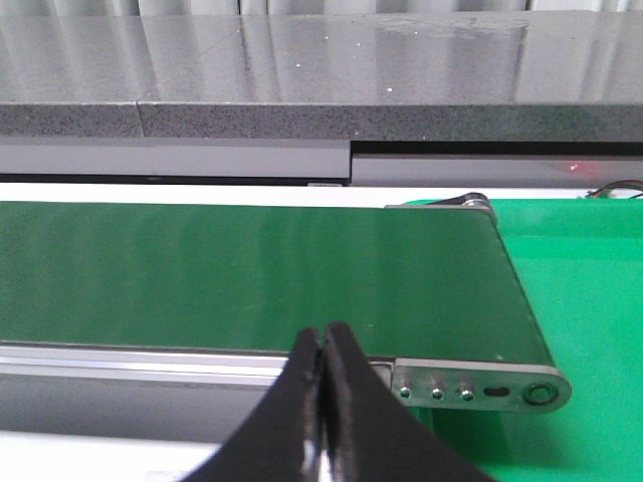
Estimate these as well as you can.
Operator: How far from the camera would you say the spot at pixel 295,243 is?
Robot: 33.0 centimeters
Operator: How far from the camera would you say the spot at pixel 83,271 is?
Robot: 30.9 centimeters
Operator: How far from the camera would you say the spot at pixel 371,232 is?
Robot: 34.0 centimeters
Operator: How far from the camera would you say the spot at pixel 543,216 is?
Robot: 43.8 centimeters
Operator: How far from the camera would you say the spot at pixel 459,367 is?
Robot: 23.5 centimeters
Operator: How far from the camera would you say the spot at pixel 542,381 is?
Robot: 23.3 centimeters
